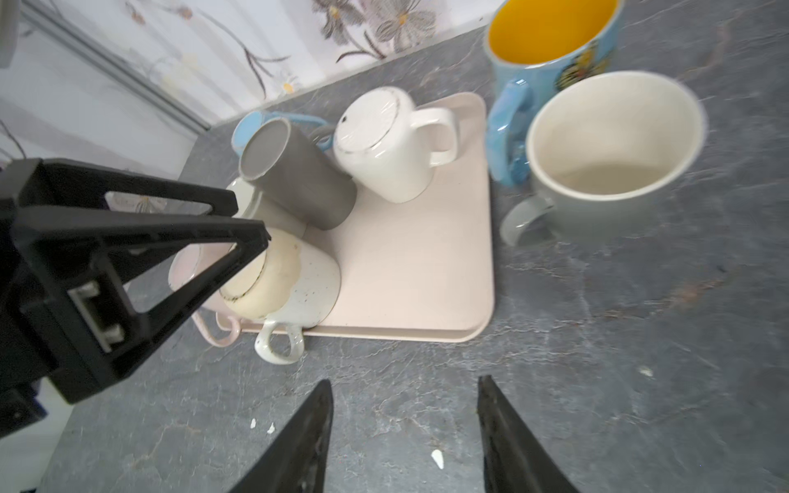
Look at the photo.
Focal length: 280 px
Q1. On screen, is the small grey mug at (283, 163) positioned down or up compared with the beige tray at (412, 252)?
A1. Up

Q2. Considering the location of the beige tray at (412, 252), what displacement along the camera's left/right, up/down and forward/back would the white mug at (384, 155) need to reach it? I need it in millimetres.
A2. Right: 27 mm, then down: 86 mm, then forward: 44 mm

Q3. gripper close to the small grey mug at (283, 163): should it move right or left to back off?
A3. Right

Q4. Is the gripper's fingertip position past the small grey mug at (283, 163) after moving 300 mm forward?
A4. Yep

